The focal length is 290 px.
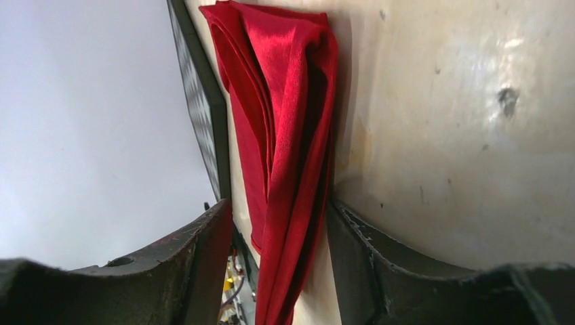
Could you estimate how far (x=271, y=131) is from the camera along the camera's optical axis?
18.1 cm

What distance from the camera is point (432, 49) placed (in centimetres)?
7.4

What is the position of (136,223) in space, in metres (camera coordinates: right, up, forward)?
(-0.427, -0.166, 0.824)

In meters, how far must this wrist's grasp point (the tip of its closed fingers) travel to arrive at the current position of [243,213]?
0.311

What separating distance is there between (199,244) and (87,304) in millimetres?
45

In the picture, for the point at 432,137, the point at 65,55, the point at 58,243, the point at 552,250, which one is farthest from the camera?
the point at 58,243

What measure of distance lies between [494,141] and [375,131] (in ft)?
0.139

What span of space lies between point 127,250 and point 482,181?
95.2cm

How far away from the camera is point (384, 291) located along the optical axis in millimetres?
65

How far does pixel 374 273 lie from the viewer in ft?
0.240

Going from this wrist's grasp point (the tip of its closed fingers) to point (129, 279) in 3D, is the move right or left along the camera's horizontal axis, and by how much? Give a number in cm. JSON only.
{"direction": "left", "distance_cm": 2.3}

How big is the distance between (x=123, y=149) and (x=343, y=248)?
77.7cm

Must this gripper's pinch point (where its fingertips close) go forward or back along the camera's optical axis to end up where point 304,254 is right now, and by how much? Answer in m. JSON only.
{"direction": "forward", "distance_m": 0.020}

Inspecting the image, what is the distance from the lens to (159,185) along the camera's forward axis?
0.815 meters

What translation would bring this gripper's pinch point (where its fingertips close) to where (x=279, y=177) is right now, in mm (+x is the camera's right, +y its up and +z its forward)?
(0, 14, -9)

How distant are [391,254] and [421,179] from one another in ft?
0.083

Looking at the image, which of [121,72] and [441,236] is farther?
[121,72]

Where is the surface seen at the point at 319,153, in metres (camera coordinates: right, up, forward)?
(0.014, 0.005, 0.130)

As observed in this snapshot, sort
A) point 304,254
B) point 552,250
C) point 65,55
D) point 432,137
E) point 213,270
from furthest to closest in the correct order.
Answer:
point 65,55, point 304,254, point 213,270, point 432,137, point 552,250

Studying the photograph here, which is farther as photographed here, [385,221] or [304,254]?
[304,254]

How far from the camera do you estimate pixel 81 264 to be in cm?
79.4

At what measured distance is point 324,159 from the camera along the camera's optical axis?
13.6 centimetres

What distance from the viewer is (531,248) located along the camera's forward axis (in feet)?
0.209

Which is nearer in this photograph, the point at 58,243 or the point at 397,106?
the point at 397,106

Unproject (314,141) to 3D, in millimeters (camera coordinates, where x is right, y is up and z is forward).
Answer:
(12, 10, 129)

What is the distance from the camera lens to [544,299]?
1.22 inches
